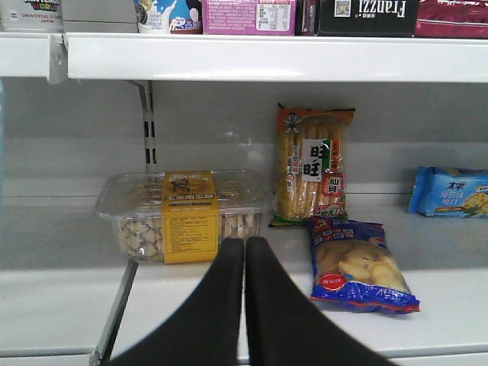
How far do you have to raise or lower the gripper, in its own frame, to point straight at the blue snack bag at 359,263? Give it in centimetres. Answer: 20.7 cm down.
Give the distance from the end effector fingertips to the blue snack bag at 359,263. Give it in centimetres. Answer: Approx. 39.2 cm.
